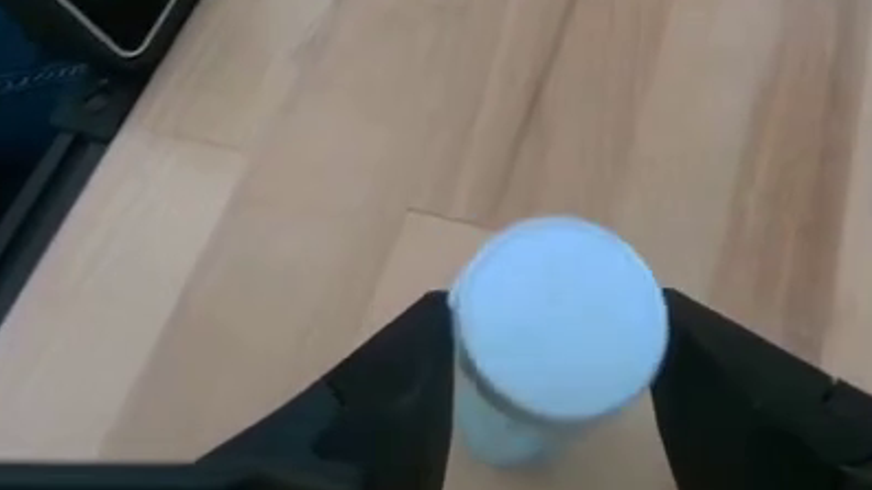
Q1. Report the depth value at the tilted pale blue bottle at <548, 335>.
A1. 8.5 cm

